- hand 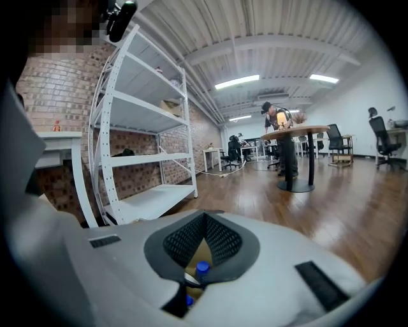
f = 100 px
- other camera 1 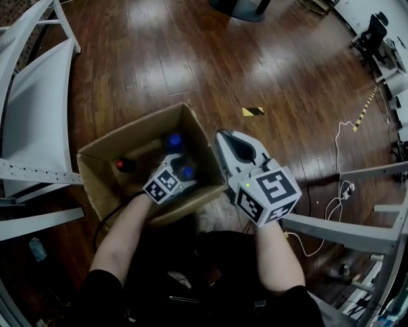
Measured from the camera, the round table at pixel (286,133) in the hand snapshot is 0.82 meters away.
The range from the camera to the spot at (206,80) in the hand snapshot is 2.44 meters.
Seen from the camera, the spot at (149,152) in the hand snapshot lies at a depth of 1.29 meters.
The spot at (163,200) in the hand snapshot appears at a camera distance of 0.79 meters.
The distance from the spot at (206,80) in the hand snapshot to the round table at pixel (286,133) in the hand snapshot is 2.87 meters.
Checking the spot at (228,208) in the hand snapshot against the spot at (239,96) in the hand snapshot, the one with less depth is the spot at (228,208) in the hand snapshot.
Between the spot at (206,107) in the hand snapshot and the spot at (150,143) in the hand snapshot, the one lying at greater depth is the spot at (206,107) in the hand snapshot.
